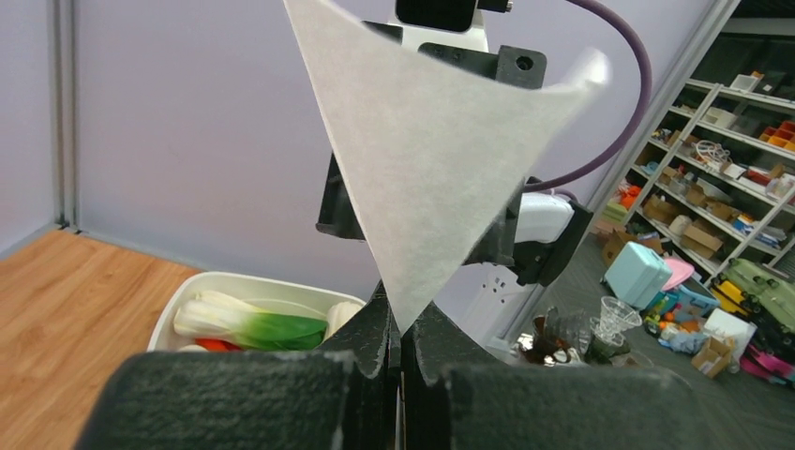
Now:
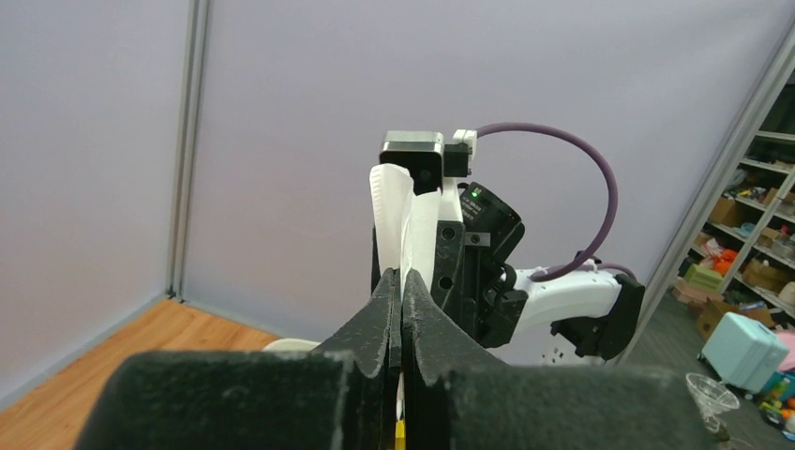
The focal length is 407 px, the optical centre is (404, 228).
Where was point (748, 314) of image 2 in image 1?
[644, 243]
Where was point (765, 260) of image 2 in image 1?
[662, 195]
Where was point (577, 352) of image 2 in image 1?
[519, 281]
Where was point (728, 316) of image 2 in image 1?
[629, 245]
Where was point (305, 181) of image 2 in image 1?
[223, 93]
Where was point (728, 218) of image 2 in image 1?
[639, 158]
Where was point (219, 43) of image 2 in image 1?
out of view
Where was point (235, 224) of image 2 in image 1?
[139, 142]
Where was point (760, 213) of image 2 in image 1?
[664, 153]
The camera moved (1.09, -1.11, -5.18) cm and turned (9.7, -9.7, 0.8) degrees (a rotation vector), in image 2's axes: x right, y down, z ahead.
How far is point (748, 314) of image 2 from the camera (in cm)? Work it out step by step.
Match in image 1: (644, 243)
Lens distortion: small
Without the rotation = (644, 243) rotated by (-9.7, 9.7, -0.8) degrees = (756, 315)
Shift in x = 756 − 748 = 8 px, too small to triangulate
Depth by eye ≈ 363.5 cm
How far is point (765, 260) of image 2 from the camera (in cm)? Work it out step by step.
Match in image 1: (662, 195)
Lens distortion: small
Without the rotation = (662, 195) rotated by (-9.7, 9.7, -0.8) degrees = (771, 260)
Shift in x = 771 − 765 = 6 px, too small to triangulate
Depth by eye ≈ 418.0 cm
